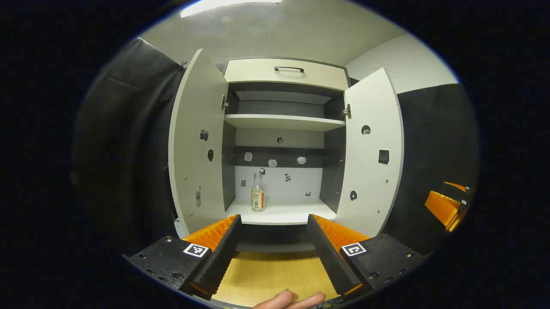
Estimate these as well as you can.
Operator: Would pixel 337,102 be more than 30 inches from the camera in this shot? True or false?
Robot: False
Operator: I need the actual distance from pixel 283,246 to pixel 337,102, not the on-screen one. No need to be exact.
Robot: Somewhere around 31 inches.
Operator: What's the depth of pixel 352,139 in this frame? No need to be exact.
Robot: Estimated at 17 inches.
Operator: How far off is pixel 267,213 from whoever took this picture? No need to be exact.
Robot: About 22 inches.
